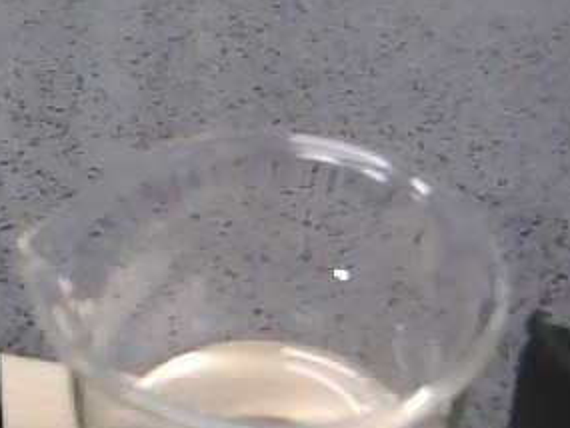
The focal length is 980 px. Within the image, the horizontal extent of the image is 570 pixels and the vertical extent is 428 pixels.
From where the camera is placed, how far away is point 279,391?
0.546 feet

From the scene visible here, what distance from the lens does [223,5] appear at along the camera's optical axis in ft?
1.13

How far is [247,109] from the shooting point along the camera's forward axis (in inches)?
11.18

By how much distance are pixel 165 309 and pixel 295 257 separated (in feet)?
0.12

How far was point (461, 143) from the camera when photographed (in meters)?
0.27

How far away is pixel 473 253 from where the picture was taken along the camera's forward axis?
0.759 feet

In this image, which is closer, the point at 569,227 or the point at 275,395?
the point at 275,395

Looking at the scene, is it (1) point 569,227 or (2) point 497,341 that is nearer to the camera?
(2) point 497,341

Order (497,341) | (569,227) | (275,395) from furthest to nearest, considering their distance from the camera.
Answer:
(569,227), (497,341), (275,395)

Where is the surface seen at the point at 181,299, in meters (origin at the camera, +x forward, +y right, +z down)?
(0.212, -0.022, 0.018)

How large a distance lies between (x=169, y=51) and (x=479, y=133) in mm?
104

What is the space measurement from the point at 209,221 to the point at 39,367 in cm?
7.6

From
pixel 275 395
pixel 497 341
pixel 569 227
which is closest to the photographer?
pixel 275 395

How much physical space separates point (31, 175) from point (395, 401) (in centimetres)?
11.5

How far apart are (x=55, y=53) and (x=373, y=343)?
0.518 ft

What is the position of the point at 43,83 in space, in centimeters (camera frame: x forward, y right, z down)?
(29.2, -7.3, -3.9)

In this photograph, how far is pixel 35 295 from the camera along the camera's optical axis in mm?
204

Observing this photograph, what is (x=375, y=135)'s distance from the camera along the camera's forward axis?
0.27 metres

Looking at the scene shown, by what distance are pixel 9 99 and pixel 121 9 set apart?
0.07m

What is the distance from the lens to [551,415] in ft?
0.32

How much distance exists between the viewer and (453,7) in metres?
0.35

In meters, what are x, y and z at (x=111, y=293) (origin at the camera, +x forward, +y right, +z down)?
(0.211, -0.037, 0.017)
